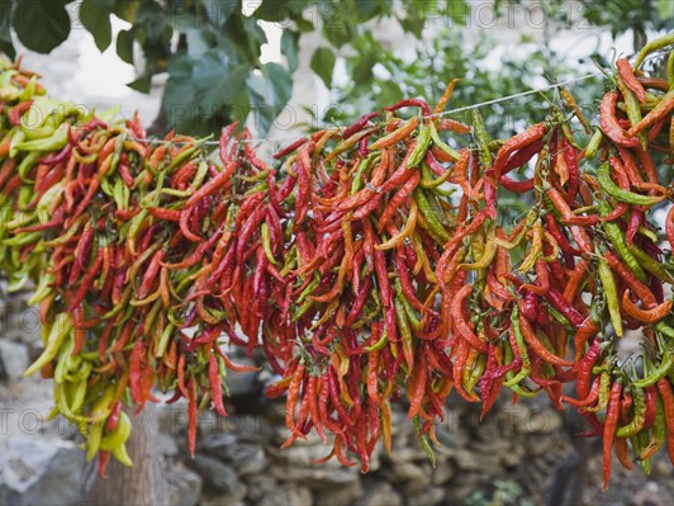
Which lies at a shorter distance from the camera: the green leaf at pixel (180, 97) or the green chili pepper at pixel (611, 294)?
the green chili pepper
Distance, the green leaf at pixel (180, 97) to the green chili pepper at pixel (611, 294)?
about 83.9 cm
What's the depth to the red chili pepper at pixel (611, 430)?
about 114.9 cm
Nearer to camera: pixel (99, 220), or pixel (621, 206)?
pixel (621, 206)
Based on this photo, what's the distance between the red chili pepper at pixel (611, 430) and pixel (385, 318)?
about 28.0 cm
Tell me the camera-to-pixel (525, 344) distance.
about 117.4 cm
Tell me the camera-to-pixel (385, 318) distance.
about 125.1 cm
